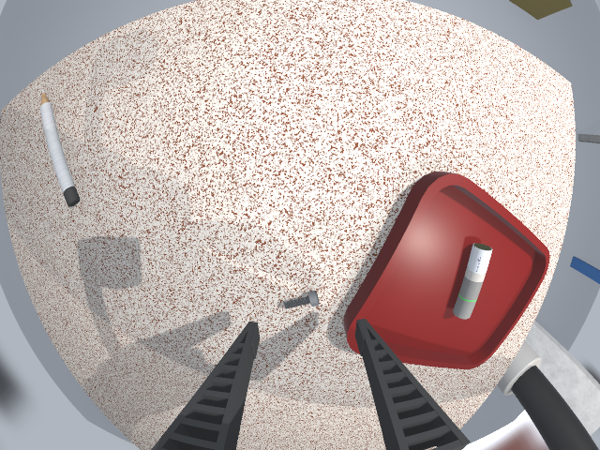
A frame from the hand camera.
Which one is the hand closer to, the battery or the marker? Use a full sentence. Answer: Considering the battery and the marker, the one nearest the gripper tips turns out to be the battery.
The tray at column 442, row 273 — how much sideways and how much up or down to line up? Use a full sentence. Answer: For the TCP to aim directly at the tray, the required in-plane correction is 4.4 inches right and 0.7 inches up.
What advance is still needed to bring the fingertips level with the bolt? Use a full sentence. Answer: Ignoring sideways offset, the bolt is ahead of the fingertips along the tool axis by 1.2 inches.
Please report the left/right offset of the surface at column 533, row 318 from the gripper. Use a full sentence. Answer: The lateral offset of the surface at column 533, row 318 from the gripper fingertips is 12.5 inches right.
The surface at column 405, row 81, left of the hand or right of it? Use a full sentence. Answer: The surface at column 405, row 81 is positioned to the gripper's right.
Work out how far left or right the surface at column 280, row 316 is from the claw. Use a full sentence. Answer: Laterally, the surface at column 280, row 316 lies away from the gripper tips by 0.8 inches left.
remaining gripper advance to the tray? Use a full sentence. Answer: Looking down the gripper's axis, the fingertips are behind the tray by 1.4 inches.
